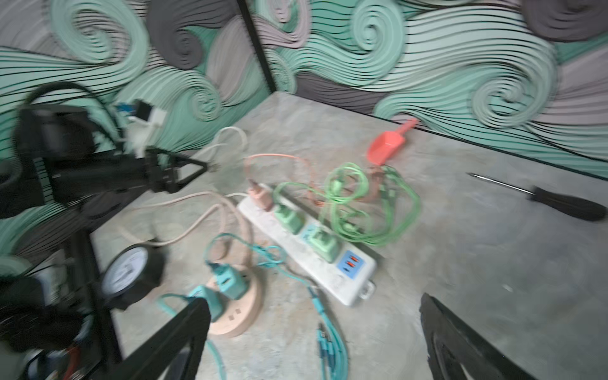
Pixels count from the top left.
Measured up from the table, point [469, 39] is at 0.172 m.
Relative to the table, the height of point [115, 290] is 0.035 m.
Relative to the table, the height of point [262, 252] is 0.000 m.
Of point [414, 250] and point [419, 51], point [419, 51] is higher.
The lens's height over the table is 0.363 m.
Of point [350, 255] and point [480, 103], point [350, 255] is lower.
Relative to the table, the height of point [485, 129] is 0.015 m.
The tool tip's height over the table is 0.261 m.
